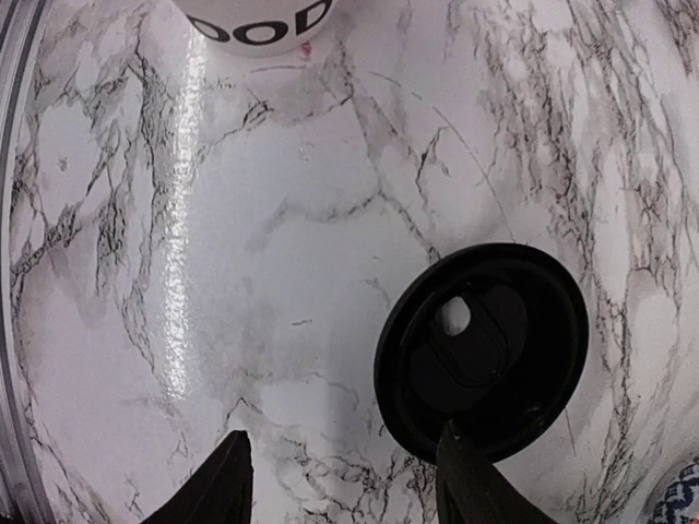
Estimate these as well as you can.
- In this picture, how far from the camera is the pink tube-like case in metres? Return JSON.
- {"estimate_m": null}
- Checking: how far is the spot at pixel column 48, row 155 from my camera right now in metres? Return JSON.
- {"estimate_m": 0.135}
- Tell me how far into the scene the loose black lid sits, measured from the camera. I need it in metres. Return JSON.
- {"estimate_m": 0.142}
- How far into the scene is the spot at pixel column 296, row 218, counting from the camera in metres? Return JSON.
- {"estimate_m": 0.142}
